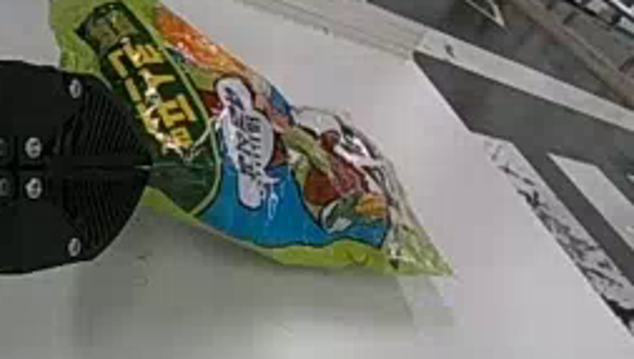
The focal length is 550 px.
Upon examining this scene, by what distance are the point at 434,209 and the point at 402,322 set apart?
0.452 ft

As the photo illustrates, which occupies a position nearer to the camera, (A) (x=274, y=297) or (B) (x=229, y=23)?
(A) (x=274, y=297)

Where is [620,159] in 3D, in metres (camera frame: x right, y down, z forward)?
(2.230, -0.149, 4.006)

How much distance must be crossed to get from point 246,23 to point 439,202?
0.251 meters

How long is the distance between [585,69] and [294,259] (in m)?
6.767

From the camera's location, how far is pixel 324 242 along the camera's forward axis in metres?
0.288

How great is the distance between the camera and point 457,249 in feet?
1.324

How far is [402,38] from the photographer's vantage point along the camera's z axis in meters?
0.670

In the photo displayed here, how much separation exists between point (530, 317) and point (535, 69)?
4908mm

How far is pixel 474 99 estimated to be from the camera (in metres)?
3.312

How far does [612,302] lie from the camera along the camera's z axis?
2213 mm

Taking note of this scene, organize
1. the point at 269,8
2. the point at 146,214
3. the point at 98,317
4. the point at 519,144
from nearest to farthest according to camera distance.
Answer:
the point at 98,317, the point at 146,214, the point at 269,8, the point at 519,144

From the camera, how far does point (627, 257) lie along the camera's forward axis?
265.5 cm

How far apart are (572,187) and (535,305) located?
9.468 ft

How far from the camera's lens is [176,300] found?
250 mm

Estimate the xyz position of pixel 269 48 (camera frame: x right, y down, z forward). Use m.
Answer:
(-0.044, -0.121, 0.503)

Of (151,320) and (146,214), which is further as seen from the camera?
(146,214)

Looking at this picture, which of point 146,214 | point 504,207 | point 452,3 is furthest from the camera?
point 452,3

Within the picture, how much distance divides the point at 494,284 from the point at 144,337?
25.9 centimetres

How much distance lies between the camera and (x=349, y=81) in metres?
0.541

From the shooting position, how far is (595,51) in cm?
674.9

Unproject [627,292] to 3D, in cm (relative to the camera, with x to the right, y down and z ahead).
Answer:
(133.1, 48.3, 234.8)
